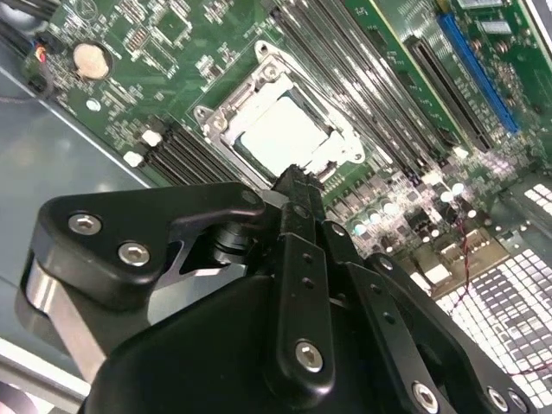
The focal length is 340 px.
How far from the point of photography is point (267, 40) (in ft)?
0.660

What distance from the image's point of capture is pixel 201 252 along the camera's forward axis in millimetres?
107

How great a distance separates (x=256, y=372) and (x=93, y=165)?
196mm

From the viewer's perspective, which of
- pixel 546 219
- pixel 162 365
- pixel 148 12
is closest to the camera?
pixel 162 365

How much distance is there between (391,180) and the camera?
0.246 metres

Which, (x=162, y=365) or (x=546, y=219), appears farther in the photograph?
(x=546, y=219)

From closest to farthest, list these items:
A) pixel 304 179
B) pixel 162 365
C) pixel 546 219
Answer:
pixel 162 365, pixel 304 179, pixel 546 219

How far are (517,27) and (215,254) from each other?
153 mm

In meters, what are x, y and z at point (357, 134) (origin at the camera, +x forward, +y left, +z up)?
(0.227, -0.054, 0.048)

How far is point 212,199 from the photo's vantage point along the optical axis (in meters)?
0.100

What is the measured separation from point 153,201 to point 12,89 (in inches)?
7.18

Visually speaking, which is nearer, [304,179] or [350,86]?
[304,179]

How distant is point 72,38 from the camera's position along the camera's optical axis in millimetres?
200

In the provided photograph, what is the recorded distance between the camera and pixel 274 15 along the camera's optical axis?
192 mm

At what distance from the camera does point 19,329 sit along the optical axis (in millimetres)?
119

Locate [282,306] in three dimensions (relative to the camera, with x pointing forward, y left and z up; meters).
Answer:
(0.071, -0.001, -0.021)

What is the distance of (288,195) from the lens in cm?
13.8

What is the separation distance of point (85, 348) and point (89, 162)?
0.177 m

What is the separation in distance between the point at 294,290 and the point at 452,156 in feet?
0.634

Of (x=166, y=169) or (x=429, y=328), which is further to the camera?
(x=166, y=169)

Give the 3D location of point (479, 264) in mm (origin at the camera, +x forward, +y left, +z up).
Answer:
(246, -147, -42)

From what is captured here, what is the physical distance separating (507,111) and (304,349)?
0.719ft

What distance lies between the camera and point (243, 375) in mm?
61
